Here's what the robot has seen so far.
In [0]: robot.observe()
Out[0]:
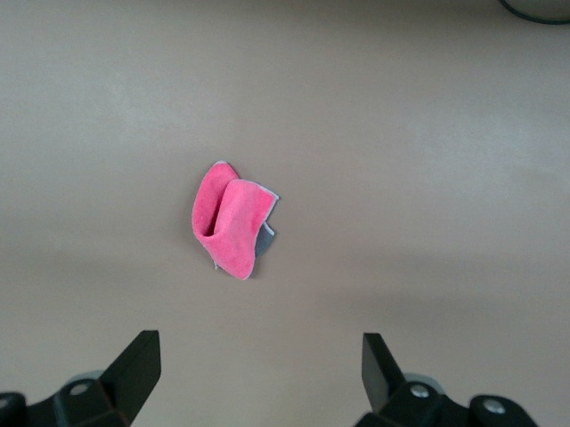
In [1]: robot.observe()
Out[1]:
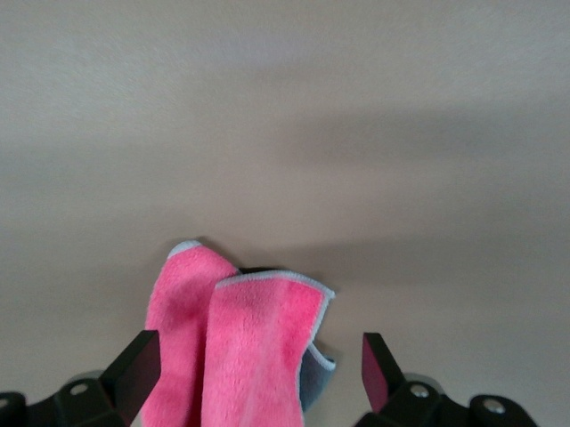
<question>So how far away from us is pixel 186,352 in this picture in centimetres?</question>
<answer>22.3 centimetres</answer>
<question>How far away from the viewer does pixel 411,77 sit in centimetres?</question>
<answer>20.3 centimetres</answer>
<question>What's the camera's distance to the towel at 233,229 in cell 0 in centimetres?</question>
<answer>51.8 centimetres</answer>
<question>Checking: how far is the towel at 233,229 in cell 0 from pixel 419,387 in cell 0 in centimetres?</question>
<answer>43.1 centimetres</answer>
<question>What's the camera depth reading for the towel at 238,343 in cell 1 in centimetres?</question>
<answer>21.2 centimetres</answer>
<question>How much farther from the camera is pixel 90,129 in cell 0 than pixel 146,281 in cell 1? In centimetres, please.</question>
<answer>30.7 centimetres</answer>
